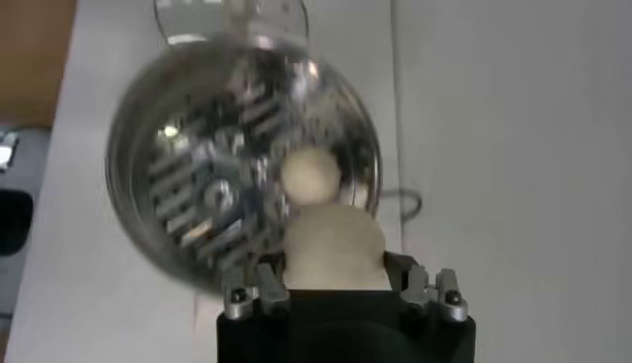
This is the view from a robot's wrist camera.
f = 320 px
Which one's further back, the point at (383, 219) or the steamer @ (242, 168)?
point at (383, 219)
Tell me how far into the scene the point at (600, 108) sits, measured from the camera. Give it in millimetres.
923
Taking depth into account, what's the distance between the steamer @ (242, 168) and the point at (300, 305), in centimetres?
27.9
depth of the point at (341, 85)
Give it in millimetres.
401
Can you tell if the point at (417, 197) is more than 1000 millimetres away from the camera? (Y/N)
N.
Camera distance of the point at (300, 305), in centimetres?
15.6
